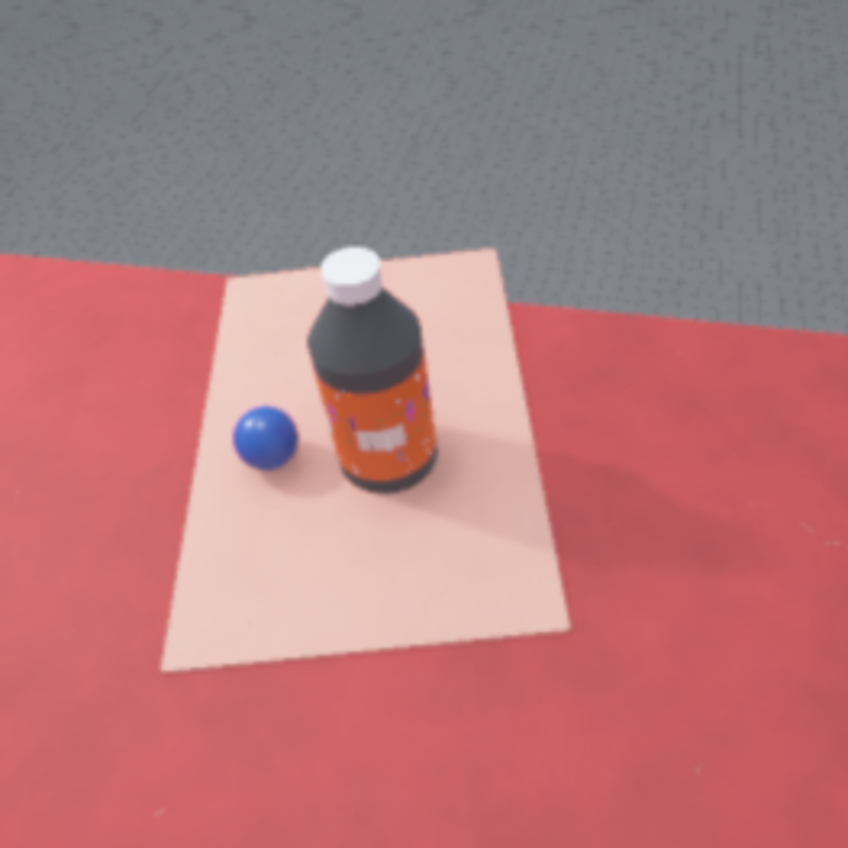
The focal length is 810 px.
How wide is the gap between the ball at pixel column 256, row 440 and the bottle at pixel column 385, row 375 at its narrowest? approximately 0.023 meters
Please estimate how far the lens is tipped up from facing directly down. approximately 42°
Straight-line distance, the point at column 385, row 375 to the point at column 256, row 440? approximately 0.113 meters
